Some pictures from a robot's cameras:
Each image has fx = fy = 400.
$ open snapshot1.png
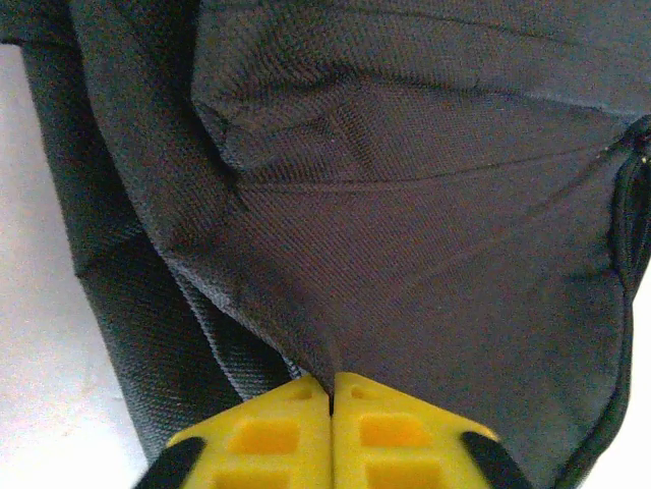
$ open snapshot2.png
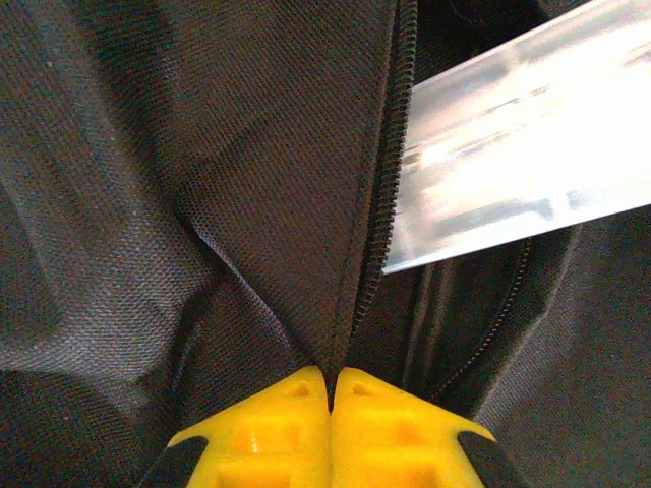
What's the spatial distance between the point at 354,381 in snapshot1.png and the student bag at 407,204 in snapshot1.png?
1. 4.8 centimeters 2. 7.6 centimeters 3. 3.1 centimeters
2.
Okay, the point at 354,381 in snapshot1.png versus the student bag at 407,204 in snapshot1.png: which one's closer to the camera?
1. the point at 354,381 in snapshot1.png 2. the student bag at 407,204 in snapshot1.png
1.
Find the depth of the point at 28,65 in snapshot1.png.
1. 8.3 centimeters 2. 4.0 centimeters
1.
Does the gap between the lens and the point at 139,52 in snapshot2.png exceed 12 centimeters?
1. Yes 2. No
2.
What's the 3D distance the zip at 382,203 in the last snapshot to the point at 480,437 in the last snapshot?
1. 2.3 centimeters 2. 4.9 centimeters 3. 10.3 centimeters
2.
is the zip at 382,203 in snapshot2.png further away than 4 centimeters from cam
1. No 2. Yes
2.
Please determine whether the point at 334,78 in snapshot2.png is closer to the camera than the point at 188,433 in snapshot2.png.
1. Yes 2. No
2.
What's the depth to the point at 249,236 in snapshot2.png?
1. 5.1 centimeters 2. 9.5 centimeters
2.
